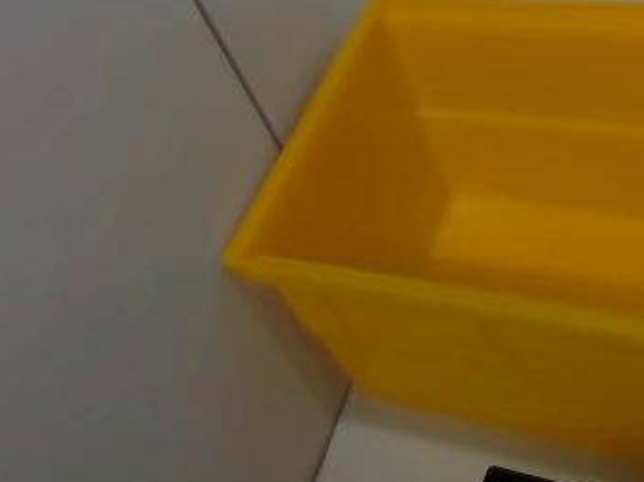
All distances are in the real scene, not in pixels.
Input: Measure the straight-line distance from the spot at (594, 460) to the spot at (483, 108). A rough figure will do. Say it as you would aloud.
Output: One hundred fifty millimetres
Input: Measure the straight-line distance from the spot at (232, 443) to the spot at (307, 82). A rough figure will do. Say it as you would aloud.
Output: One hundred forty-two millimetres
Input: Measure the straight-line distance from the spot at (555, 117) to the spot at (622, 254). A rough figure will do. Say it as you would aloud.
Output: Seventy-one millimetres
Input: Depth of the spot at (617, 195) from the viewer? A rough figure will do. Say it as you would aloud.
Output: Four hundred eighty millimetres
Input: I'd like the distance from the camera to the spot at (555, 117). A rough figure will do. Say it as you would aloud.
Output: Four hundred fifty-seven millimetres
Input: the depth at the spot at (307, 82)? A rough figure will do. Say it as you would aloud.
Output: Four hundred forty-two millimetres
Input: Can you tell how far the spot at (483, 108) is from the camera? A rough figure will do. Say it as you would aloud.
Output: Four hundred seventy-one millimetres
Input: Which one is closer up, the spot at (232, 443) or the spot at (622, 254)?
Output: The spot at (232, 443)
